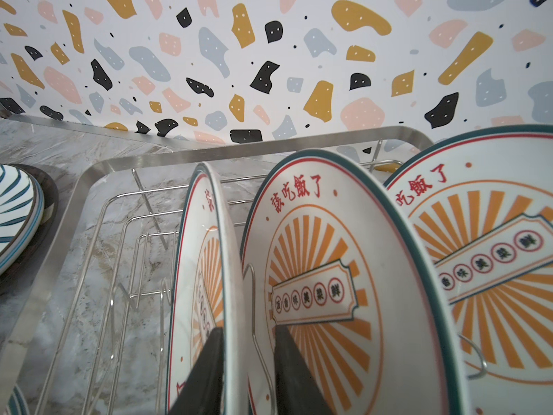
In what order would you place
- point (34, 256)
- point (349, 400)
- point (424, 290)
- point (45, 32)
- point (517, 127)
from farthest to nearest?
point (45, 32) → point (34, 256) → point (517, 127) → point (349, 400) → point (424, 290)

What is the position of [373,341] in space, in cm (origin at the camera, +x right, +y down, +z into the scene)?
(3.8, 5.0, 9.9)

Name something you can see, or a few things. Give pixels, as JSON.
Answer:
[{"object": "dish rack", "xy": [145, 158]}]

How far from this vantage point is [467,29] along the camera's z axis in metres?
0.262

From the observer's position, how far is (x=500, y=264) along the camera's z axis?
16.1 centimetres

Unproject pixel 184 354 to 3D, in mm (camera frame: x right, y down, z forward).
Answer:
(-74, 109, 177)

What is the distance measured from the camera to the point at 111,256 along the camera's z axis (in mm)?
251

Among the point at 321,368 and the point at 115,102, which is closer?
the point at 321,368

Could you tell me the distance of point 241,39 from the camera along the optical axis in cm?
28.9

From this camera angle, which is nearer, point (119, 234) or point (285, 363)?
point (285, 363)

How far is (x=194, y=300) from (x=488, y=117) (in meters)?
0.396

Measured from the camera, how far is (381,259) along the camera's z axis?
0.093 meters

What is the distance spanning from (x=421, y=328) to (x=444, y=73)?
31.9cm

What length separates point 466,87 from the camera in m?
0.300

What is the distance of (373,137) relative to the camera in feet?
0.769

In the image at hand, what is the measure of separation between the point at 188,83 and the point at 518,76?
1.320 feet

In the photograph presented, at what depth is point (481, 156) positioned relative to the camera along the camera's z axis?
167mm

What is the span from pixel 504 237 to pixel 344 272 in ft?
0.378
